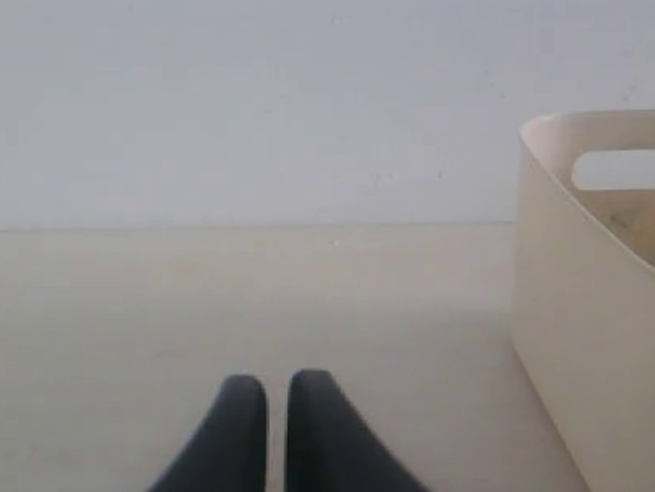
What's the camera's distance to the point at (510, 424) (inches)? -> I'd estimate 16.7 inches.
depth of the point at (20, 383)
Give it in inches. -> About 17.7 inches.
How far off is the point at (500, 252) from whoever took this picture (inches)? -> About 24.1 inches from the camera.
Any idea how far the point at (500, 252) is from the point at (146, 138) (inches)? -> 11.0 inches
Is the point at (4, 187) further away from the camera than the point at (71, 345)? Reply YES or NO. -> YES.
